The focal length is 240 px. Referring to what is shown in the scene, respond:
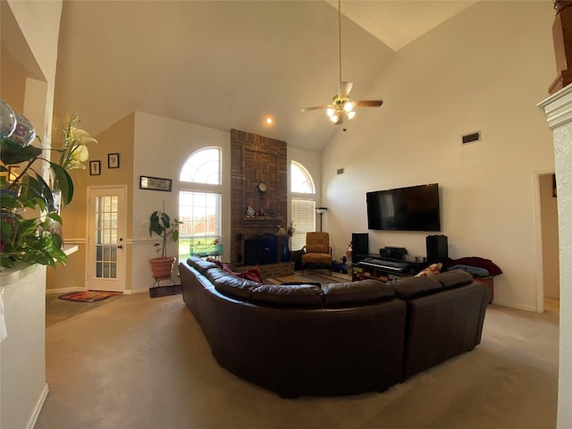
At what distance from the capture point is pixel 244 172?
5984 mm

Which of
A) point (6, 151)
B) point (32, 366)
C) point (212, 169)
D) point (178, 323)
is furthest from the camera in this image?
point (212, 169)

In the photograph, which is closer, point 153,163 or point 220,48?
point 220,48

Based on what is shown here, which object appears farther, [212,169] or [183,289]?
[212,169]

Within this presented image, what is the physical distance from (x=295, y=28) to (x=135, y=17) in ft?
7.88

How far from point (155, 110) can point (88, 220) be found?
2.48 m

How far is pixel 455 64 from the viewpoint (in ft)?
14.2

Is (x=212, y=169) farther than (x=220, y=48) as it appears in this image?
Yes

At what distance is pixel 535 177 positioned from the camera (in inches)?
138

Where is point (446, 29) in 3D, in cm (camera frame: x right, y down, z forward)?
(290, -333, 439)

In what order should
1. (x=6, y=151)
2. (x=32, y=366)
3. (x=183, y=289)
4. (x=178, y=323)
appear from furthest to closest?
(x=183, y=289), (x=178, y=323), (x=32, y=366), (x=6, y=151)

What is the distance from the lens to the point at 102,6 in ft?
10.5

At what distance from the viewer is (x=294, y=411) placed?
1674mm

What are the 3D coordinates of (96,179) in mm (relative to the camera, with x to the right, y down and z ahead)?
(-3620, -676, 4660)

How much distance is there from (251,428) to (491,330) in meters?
3.03

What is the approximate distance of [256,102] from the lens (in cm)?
532

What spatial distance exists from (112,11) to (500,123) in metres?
5.87

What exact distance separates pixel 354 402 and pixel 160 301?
341cm

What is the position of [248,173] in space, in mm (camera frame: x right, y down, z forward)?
(-945, -1012, 6055)

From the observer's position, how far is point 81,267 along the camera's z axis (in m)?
4.62

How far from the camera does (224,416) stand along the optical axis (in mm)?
1648

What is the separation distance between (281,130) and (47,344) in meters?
5.66

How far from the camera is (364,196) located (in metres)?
5.96
